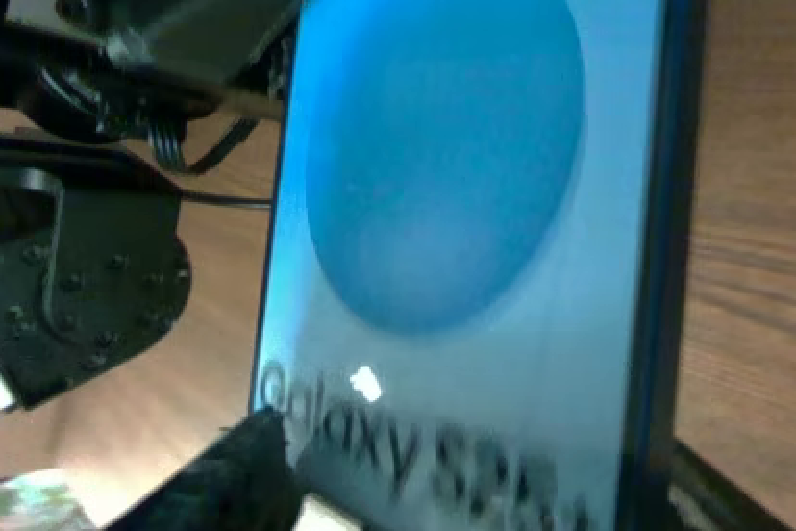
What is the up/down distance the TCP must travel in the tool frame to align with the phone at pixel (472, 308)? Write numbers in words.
three centimetres up
